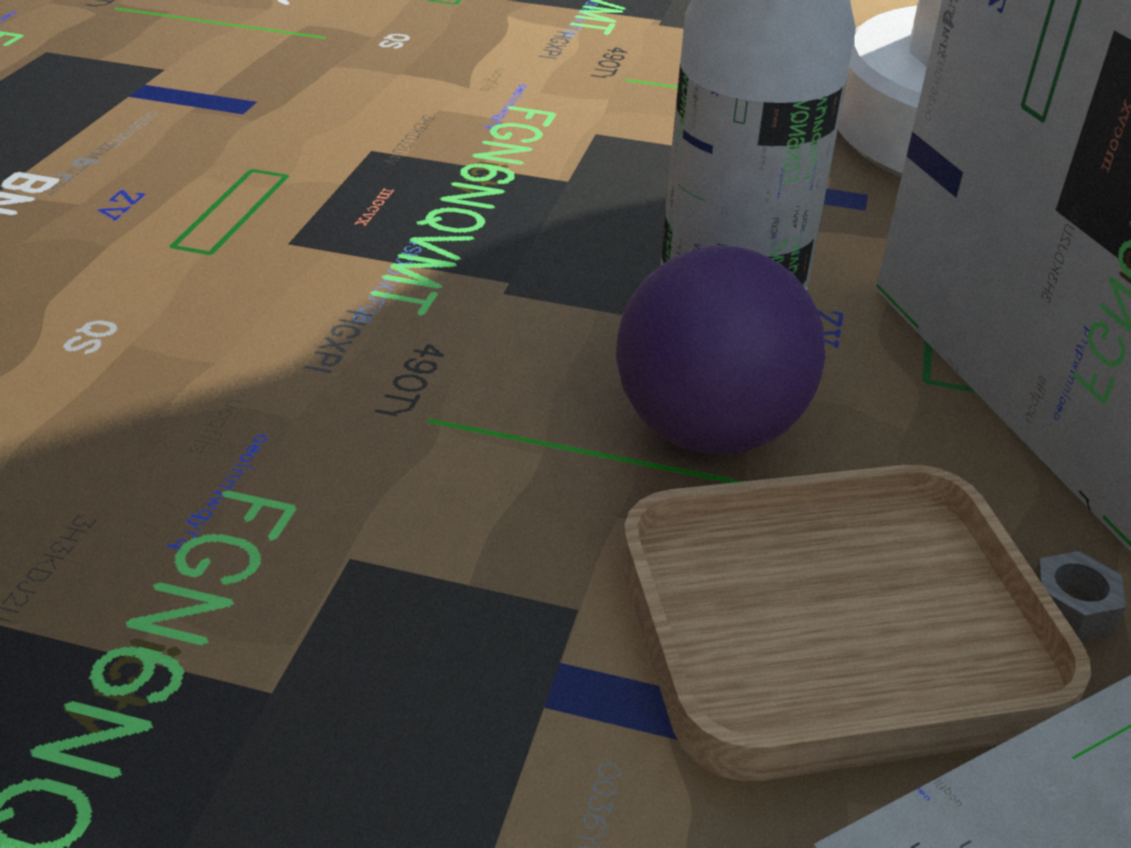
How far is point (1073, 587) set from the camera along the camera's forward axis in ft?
0.984

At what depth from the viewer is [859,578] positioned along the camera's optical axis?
0.980ft

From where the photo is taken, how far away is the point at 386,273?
1.336 ft

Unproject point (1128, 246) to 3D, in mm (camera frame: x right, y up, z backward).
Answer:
(138, 44, -294)

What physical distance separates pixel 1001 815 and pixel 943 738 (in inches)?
1.63

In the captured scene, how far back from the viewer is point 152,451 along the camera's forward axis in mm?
332

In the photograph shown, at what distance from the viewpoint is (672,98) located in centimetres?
52.7

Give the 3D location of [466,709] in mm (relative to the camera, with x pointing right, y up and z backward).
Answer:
(-22, -64, -267)

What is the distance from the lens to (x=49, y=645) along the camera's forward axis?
0.278 m

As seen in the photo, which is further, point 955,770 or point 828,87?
point 828,87

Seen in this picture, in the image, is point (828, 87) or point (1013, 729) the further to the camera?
point (828, 87)

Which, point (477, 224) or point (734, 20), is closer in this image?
point (734, 20)

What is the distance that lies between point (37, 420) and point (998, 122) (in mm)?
282

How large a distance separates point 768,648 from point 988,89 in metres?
0.170

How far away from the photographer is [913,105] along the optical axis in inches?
17.85

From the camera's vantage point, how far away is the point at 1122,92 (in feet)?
0.943

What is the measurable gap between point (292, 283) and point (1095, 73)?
248 mm
